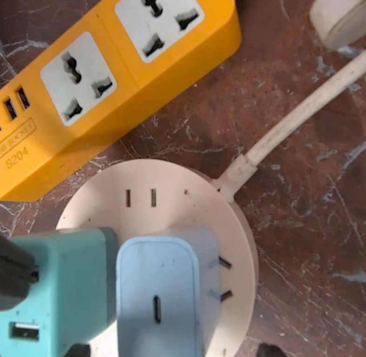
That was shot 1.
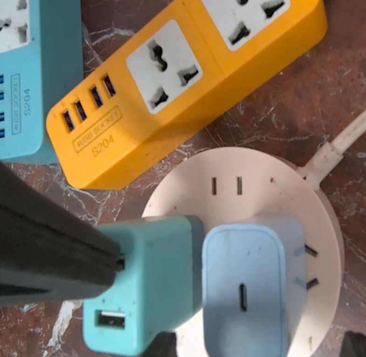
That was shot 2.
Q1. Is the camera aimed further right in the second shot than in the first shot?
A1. no

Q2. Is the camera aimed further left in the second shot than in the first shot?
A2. yes

